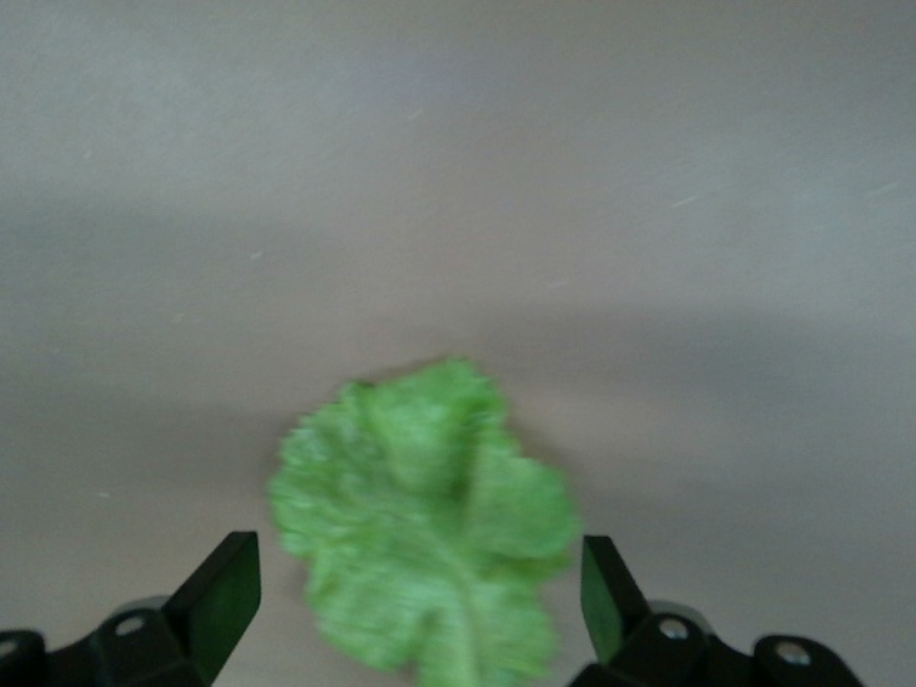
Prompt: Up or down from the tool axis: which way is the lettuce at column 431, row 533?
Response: down

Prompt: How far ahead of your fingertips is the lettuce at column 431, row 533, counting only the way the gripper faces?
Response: around 5.4 cm

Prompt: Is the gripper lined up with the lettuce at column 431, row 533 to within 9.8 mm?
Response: no

